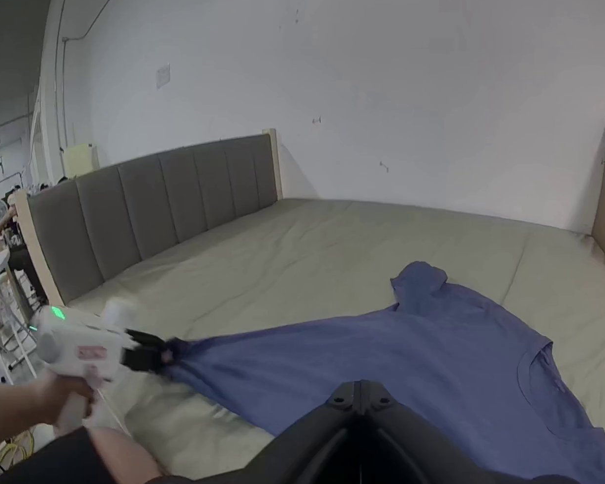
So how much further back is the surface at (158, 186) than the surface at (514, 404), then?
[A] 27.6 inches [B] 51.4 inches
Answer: A
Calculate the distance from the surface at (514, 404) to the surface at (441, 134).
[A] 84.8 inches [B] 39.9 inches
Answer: B
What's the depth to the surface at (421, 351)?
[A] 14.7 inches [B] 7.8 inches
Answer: A
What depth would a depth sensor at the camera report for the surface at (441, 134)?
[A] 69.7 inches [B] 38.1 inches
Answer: B
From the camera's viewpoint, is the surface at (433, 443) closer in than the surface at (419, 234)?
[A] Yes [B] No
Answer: A
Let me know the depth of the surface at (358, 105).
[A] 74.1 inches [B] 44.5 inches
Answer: B
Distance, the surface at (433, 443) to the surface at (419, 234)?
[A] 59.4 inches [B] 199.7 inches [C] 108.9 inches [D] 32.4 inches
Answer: D
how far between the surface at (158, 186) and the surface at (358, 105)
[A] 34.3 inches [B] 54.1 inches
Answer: A
